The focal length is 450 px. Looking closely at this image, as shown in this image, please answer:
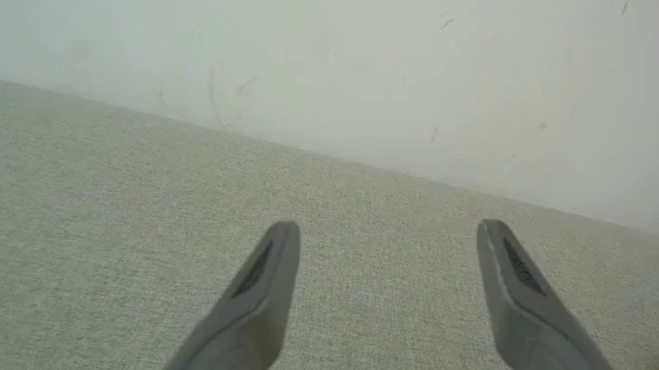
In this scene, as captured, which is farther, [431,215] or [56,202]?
[431,215]

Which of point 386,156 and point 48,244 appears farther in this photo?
point 386,156

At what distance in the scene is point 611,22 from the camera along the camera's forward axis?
46.0 centimetres

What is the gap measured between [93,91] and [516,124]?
0.50m

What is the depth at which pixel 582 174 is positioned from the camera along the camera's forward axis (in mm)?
556

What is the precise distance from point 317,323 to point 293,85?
0.36m

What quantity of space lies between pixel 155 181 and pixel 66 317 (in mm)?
123

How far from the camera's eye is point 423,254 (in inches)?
11.88

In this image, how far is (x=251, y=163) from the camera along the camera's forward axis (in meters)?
0.38

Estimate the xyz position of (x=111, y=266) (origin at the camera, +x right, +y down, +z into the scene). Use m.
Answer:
(-0.108, 0.041, 0.246)

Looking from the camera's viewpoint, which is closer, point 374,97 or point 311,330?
point 311,330

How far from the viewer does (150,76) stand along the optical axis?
1.839 ft

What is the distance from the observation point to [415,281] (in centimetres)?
27.4

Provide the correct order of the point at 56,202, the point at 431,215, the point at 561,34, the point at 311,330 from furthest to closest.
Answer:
the point at 561,34 → the point at 431,215 → the point at 56,202 → the point at 311,330

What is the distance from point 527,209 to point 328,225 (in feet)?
0.71

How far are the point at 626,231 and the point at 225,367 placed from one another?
466mm

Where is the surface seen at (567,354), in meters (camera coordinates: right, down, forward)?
(0.036, 0.026, 0.064)

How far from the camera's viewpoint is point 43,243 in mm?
253

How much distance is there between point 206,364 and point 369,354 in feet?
0.54

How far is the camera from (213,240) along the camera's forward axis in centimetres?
27.8

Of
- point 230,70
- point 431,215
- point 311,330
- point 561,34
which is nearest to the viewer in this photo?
point 311,330

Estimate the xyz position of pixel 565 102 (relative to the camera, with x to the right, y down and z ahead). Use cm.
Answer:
(28.1, -10.1, 51.2)

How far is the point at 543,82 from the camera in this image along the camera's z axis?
1.652 feet
